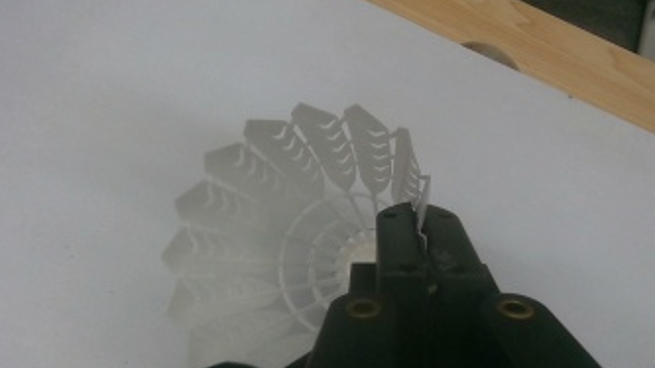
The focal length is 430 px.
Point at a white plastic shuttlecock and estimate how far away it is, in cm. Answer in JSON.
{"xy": [278, 213], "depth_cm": 16.0}
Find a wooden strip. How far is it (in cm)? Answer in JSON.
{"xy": [463, 10], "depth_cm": 29.8}
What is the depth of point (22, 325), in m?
0.146
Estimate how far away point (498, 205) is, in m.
0.209
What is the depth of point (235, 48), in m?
0.214
